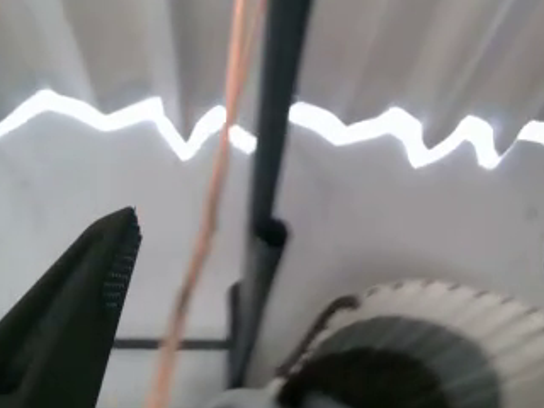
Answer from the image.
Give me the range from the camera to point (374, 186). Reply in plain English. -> It's about 130.8 centimeters away.
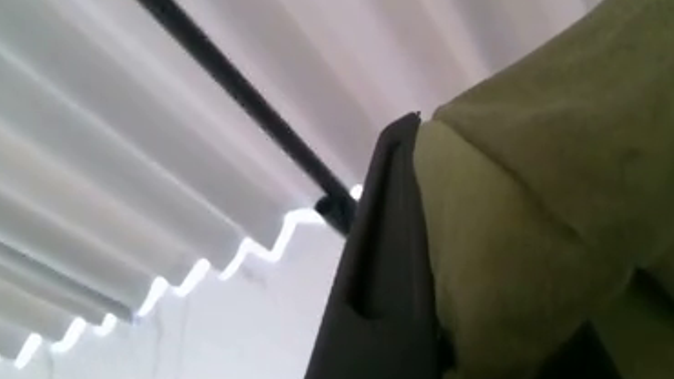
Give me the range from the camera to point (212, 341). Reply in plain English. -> It's about 167.1 centimeters away.
